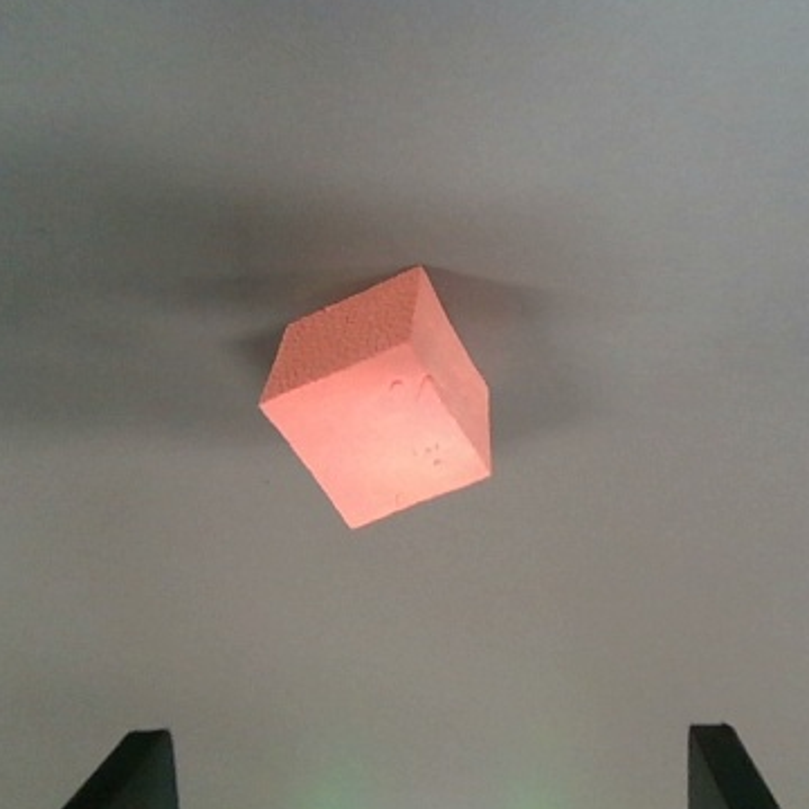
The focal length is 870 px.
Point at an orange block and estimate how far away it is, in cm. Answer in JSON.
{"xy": [378, 398], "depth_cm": 30.3}
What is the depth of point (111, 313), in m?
0.348
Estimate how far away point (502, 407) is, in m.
0.369
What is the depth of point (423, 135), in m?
0.306
